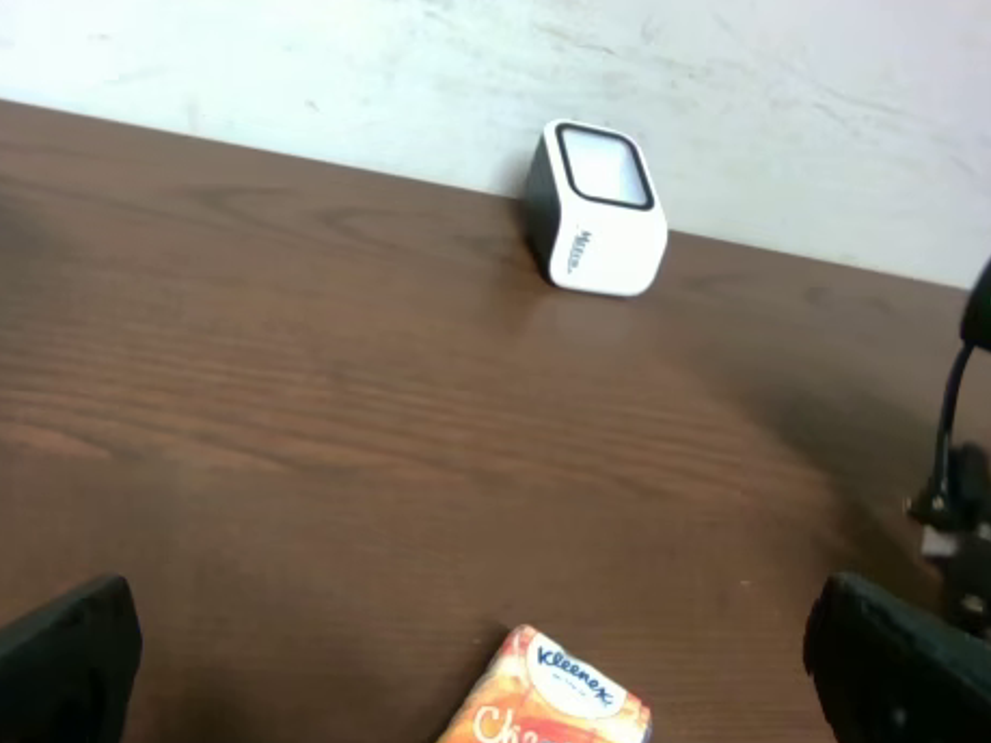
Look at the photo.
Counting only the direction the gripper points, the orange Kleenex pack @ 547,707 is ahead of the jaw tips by 8.5 centimeters.
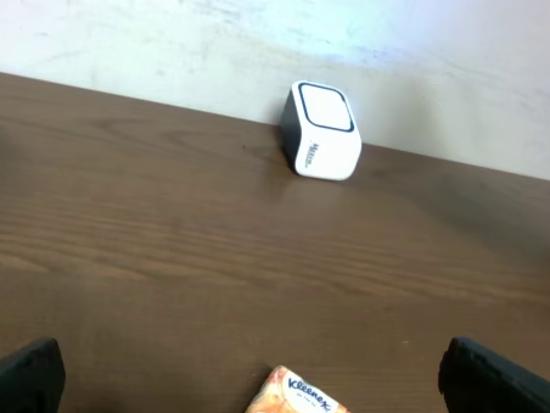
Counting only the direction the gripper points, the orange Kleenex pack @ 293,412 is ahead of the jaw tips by 8.5 centimeters.
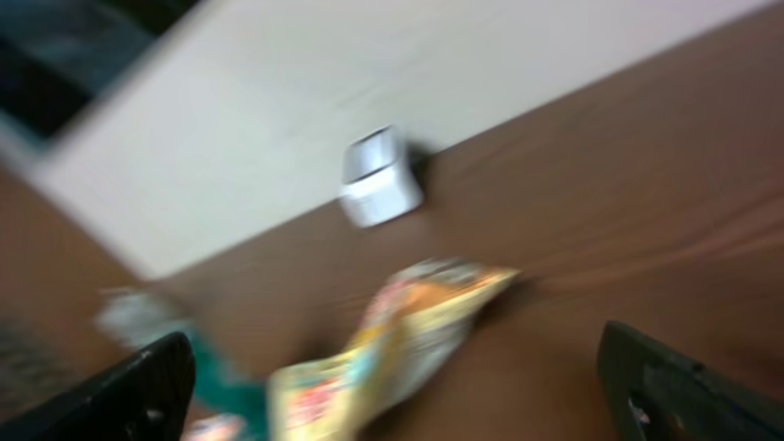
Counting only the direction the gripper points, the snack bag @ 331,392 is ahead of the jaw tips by 10.7 centimeters.
